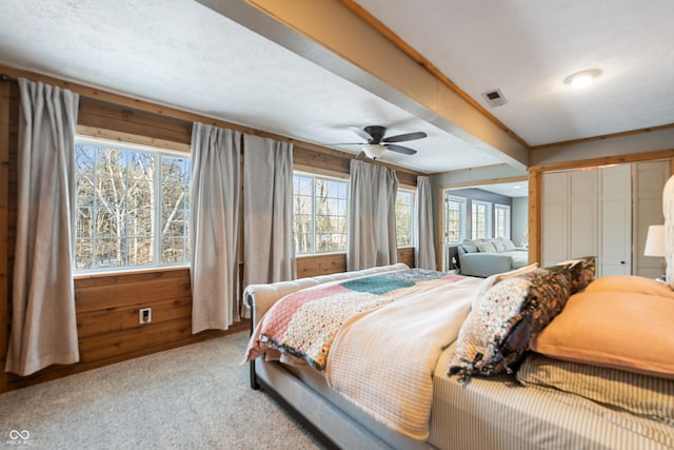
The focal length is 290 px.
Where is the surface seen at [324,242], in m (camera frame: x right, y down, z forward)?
(-0.19, 0.28, 4.59)

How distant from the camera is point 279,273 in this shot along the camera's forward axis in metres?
3.68

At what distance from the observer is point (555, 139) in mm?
3924

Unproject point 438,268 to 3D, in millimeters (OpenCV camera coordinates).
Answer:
(2146, 912, 6223)

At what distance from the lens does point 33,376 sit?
2283 mm

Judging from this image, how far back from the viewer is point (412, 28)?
5.73 ft

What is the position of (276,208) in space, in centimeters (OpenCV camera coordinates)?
(-76, -21, 370)

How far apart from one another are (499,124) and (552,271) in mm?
2538

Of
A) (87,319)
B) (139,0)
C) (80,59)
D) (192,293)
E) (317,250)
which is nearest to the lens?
(139,0)

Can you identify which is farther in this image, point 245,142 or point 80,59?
point 245,142

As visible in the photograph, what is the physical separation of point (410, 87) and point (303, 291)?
1580mm

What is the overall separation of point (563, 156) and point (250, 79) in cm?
419

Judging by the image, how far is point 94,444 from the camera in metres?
1.65

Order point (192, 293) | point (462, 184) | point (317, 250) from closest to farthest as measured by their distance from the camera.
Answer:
point (192, 293) < point (317, 250) < point (462, 184)

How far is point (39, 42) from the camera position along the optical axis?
1952mm

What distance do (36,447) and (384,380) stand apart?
1.99 m

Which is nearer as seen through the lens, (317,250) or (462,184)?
(317,250)

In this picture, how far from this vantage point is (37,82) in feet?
7.36

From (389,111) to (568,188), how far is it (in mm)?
2989

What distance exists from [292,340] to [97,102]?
2.70m

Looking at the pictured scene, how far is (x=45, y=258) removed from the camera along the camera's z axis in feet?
7.41

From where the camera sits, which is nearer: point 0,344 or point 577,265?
point 577,265

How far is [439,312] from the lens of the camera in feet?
5.36
